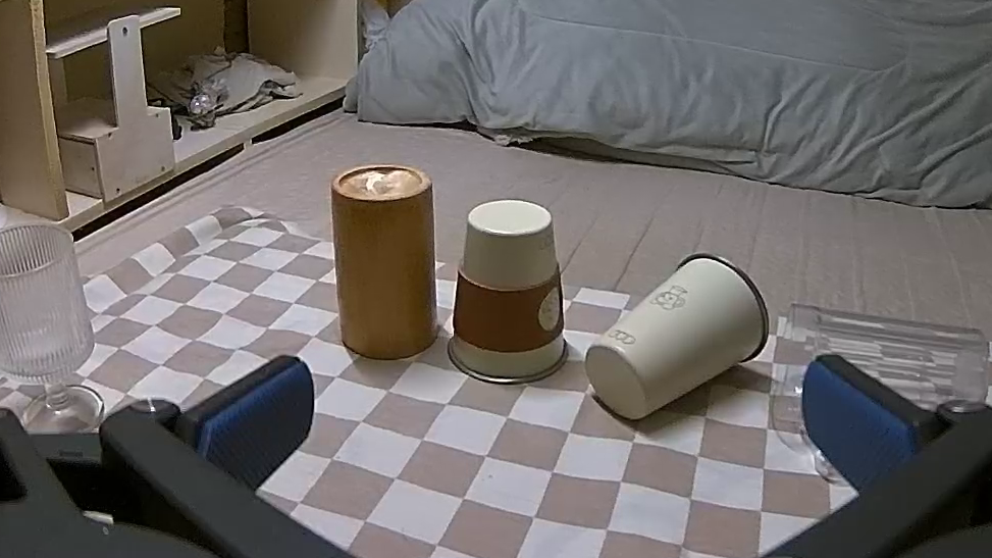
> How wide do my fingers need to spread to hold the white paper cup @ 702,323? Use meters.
0.066m
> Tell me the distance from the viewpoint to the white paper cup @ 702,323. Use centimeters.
46.5cm
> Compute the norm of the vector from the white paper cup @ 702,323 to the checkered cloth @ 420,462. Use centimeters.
19.2cm
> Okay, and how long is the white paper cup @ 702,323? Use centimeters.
12.3cm
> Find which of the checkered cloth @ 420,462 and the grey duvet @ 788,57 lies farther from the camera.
the grey duvet
